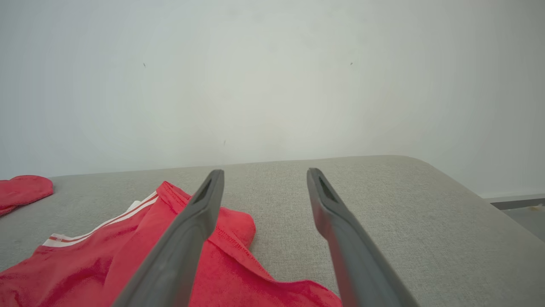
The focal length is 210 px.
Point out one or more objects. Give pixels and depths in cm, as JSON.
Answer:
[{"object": "garment", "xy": [128, 256], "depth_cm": 19.2}]

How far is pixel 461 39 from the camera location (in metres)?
0.550

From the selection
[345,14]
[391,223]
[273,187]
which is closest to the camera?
[391,223]

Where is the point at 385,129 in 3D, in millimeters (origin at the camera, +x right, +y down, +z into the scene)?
(357, -72, 648)

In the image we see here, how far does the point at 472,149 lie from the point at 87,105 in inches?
49.05

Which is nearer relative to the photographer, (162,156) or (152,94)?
(152,94)

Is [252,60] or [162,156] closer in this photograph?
[252,60]

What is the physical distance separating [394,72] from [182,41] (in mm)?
600

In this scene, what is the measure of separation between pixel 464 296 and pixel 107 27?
0.873 m

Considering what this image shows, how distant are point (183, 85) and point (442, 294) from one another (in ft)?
2.215

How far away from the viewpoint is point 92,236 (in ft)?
0.815

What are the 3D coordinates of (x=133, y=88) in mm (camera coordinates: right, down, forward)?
(-406, -189, 610)

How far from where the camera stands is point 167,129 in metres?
0.654

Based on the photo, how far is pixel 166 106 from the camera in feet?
2.061

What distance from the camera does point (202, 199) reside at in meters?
0.088

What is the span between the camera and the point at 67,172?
715 millimetres

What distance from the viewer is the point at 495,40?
1.796 feet

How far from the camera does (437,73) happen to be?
586mm
